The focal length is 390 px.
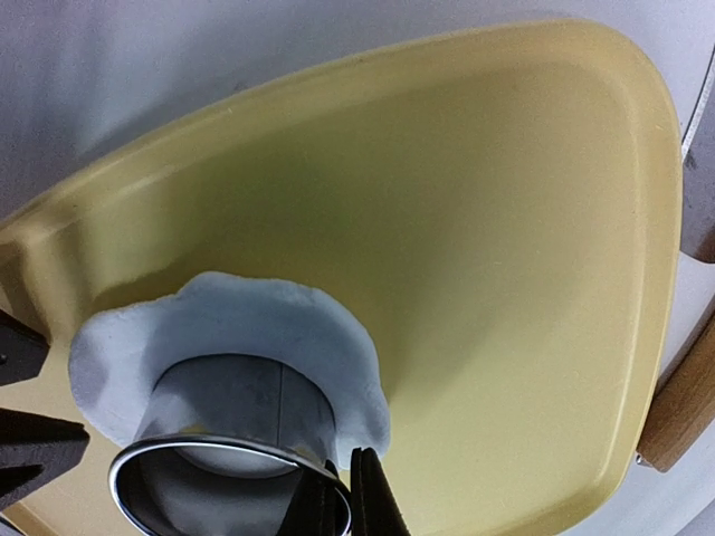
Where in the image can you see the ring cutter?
(240, 436)

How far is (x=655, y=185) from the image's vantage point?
8.4 centimetres

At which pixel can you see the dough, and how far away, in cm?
(223, 324), 8.3 cm

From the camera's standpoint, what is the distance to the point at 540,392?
11.5 centimetres

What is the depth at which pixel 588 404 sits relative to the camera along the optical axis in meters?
0.122

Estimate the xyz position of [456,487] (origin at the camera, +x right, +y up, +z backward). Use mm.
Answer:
(43, -87, -133)

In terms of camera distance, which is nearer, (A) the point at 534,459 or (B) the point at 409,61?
(B) the point at 409,61

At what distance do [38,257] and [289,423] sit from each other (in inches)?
3.10

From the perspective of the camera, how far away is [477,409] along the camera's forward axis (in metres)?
0.114

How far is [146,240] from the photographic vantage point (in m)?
0.082

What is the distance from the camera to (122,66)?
6.7 centimetres

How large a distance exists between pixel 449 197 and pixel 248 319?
5.3cm

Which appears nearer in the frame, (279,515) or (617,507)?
(279,515)

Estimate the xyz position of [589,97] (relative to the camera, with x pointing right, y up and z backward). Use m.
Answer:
(0.060, 0.043, -0.078)

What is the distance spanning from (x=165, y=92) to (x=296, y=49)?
1.17 inches

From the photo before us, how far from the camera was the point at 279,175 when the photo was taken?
0.080 m

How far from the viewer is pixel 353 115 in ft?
0.250

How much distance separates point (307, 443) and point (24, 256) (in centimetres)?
8.9
